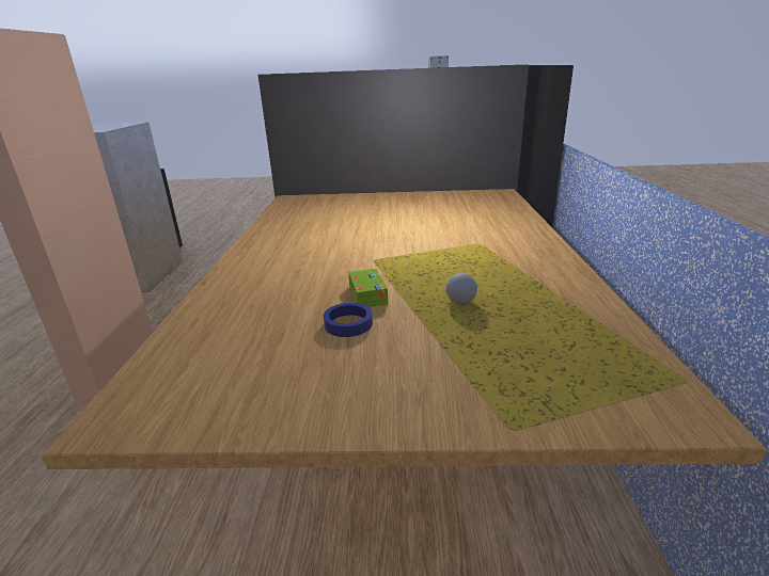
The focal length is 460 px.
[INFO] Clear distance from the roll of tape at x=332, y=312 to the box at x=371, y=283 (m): 0.019
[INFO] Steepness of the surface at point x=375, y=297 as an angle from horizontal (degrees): 90
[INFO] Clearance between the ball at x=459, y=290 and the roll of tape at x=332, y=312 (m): 0.171
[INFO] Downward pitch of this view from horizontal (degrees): 26
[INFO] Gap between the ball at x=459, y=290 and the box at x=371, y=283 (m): 0.126
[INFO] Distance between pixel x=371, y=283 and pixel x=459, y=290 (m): 0.197
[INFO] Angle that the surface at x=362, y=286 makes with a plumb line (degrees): 89
